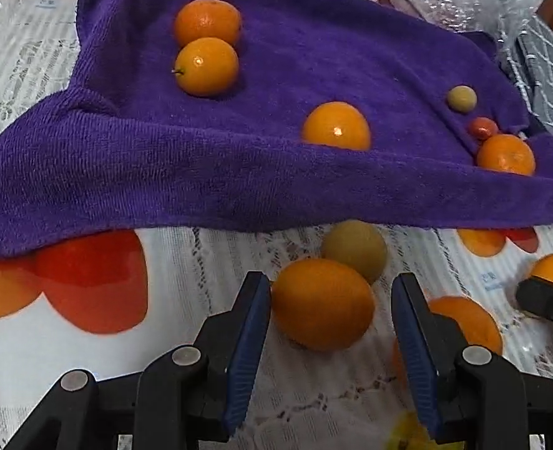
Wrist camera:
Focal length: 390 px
<question>Could you check if the spot at (221, 377) is closer to the camera than 12 cm?
Options: Yes | No</question>
<answer>Yes</answer>
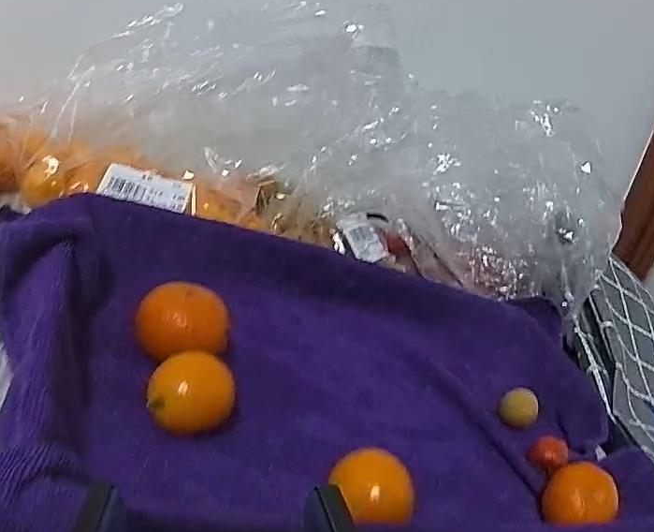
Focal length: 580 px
<question>Could you check if the spot at (465, 100) is closer to the camera than 20 cm?
Options: No | Yes</question>
<answer>No</answer>
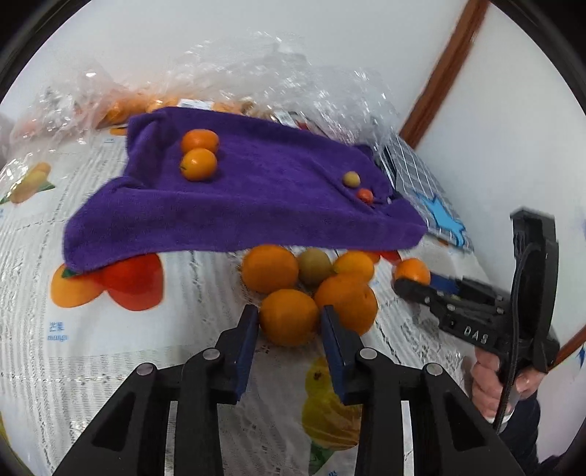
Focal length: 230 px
<question>Could you check if the spot at (334, 270) is closer to the camera than 30 cm?
Options: Yes | No</question>
<answer>Yes</answer>
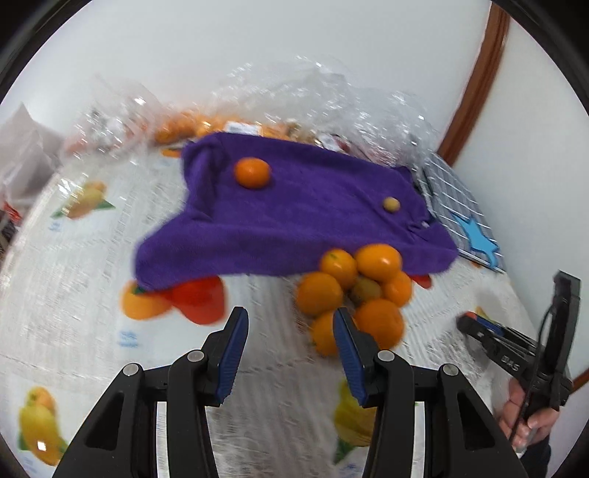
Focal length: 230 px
<question>Could you check if the spot at (428, 305) is closer to the camera than 9 cm?
Options: No | Yes</question>
<answer>No</answer>
